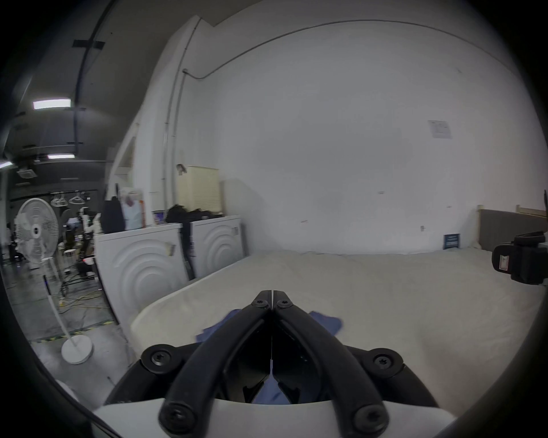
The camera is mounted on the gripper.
the spot at (171, 166) or the spot at (287, 143) in front:
The spot at (287, 143)
distance from camera to the spot at (265, 171):
4.9 feet
depth reading for the spot at (387, 310):
1.4 feet
the spot at (319, 218) range from camera:
4.2 feet
the spot at (245, 325) range from camera:
0.2 feet
the spot at (330, 231) depth:
4.1 feet
the spot at (387, 310) ↔ the spot at (171, 166) distance:
7.6 feet
